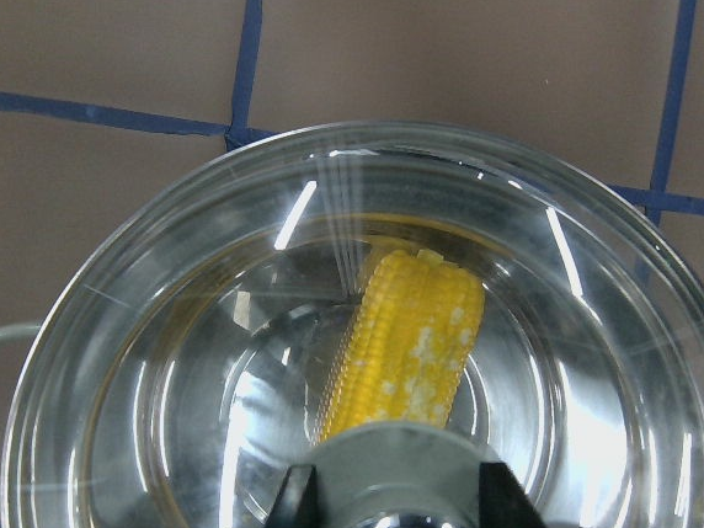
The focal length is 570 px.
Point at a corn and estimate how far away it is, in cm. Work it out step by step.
Pixel: (417, 321)
Opposite edges: (350, 336), (459, 375)
Size in the image = √((459 − 350)² + (375 − 336)²) = 116 px
True size ≈ 4.9 cm
Distance = focal length × true size ÷ size in the image = 570 × 4.9 ÷ 116 = 24.1 cm
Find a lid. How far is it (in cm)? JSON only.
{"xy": [174, 380], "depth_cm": 25.0}
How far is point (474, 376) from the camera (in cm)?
28.5
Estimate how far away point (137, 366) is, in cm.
21.1
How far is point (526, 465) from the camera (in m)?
0.280
